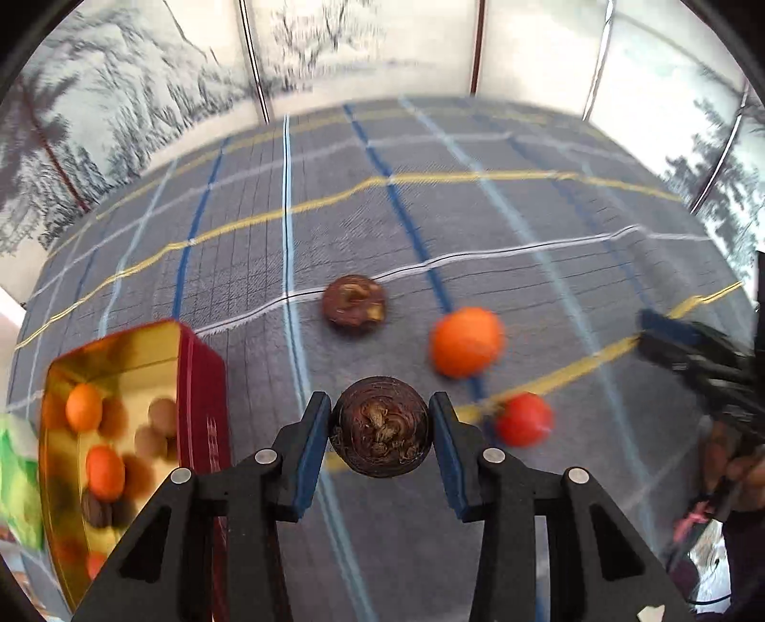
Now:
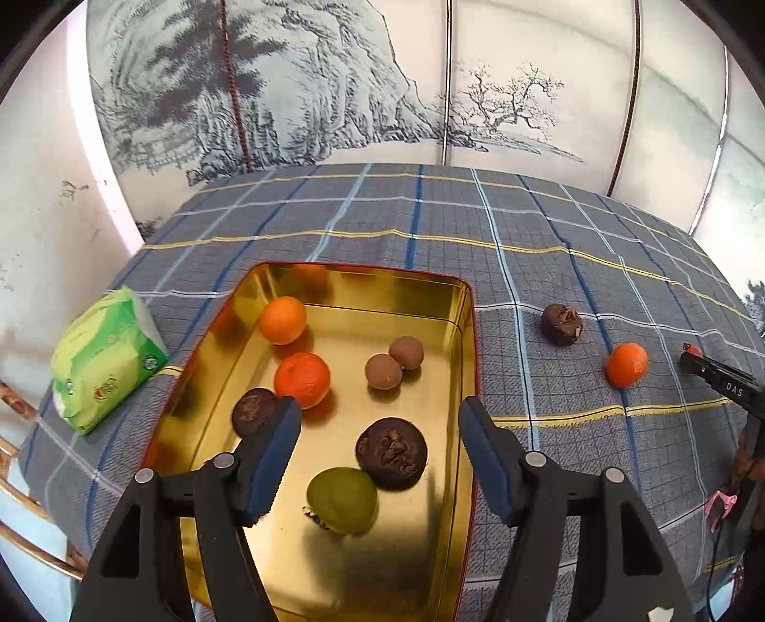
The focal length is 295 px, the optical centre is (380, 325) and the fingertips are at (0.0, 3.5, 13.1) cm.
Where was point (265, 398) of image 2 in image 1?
[90, 496]
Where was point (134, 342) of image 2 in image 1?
[20, 470]
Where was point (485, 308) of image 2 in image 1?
[251, 317]
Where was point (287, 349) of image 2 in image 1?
[102, 429]
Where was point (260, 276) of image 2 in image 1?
[59, 374]
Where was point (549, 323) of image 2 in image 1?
[326, 314]
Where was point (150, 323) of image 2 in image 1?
[30, 436]
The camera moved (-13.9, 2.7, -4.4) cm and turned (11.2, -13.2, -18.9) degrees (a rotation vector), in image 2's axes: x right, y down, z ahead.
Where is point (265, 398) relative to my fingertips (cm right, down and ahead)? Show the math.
Match in image 1: (90, 496)
Lens distortion: too large to triangulate
Depth by eye ~ 17.4 cm
Right of the camera ~ -7.4 cm
Down from the camera ~ 4.7 cm
Offset = (right, down, depth) - fingertips = (-7.4, 4.7, 17.4) - (0.0, 3.5, 13.1) = (-7.4, 1.2, 4.3) cm
If I closed now, would that point be between the fingertips? no
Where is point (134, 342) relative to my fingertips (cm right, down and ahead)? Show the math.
Match in image 1: (20, 470)
Lens distortion: noticeable, but triangulation still works here
Without the rotation = (20, 470) rotated by (-11.2, 13.2, 18.9) degrees = (108, 404)
Shift in y = 404 - 342 = 62 px
Pixels from centre = 404 - 325 = 79 px
Depth = (focal length * move down - pixels from centre * move ahead) / shift = (295 * 2.7 - 79 * (-4.4)) / 62 = (796.5 - (-347.6)) / 62 = 1144.1 / 62 = 18.5 cm
Right of the camera ~ -20.9 cm
Down from the camera ~ 1.4 cm
Offset = (right, down, depth) - fingertips = (-20.9, 1.4, 18.5) - (0.0, 3.5, 13.1) = (-20.9, -2.1, 5.4) cm
If I closed now, would that point be between the fingertips? no
